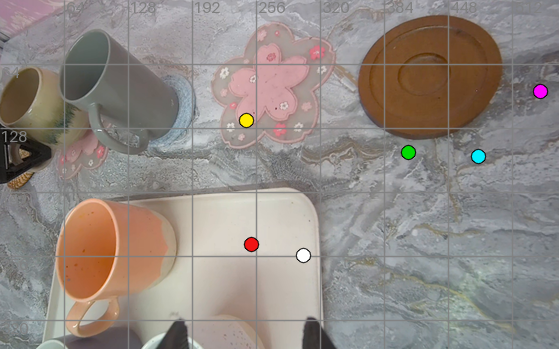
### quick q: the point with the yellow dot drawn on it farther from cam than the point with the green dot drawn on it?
yes

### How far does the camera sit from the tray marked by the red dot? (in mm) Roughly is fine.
approximately 287 millimetres

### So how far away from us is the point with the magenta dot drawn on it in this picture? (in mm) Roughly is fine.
approximately 249 millimetres

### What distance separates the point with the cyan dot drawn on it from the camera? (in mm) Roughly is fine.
approximately 250 millimetres

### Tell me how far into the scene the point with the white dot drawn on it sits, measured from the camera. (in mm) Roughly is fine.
approximately 269 millimetres

